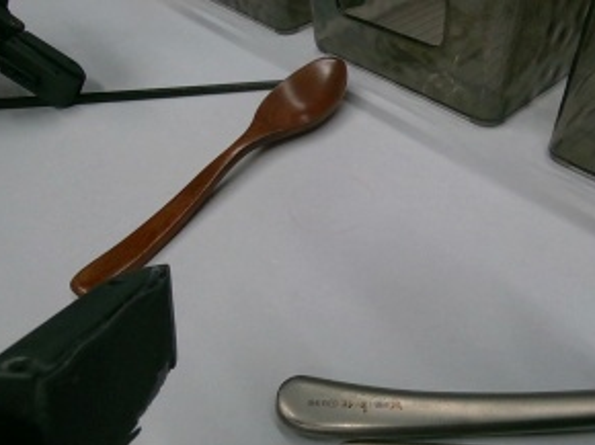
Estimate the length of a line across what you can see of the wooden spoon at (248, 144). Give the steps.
Physical span: about 17.5 cm
Opposite edges: (72, 286), (346, 67)
Span in the image = sqrt((346 - 72)^2 + (286 - 67)^2) = 351 px
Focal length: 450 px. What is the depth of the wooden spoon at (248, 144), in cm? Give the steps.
Depth = focal length * physical span / span in the image = 450 * 17.5 / 351 = 22.4 cm
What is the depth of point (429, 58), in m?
0.233
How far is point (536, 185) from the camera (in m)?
0.202
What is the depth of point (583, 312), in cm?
15.9
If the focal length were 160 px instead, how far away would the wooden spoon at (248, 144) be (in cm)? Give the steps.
Depth = focal length * physical span / span in the image = 160 * 17.5 / 351 = 8.0 cm
